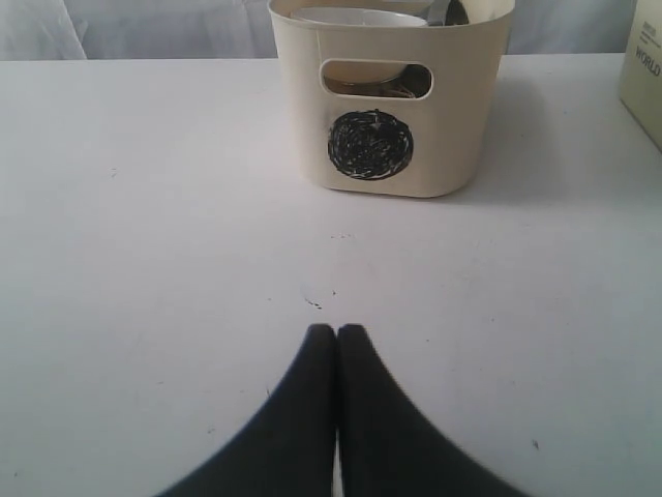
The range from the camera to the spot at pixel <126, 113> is 0.58 metres.
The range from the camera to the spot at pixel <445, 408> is 0.27 metres.
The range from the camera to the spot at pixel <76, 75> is 0.67 metres.
